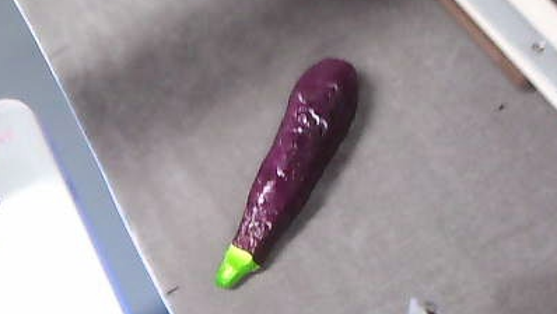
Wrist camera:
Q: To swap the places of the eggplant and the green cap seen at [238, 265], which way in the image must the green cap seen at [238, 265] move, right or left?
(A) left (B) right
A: B
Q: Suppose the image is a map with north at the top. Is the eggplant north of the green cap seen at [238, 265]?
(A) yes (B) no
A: A
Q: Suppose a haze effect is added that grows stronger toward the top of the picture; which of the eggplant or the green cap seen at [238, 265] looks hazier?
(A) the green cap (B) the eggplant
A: B
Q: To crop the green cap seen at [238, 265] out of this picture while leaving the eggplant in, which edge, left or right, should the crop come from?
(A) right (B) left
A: B
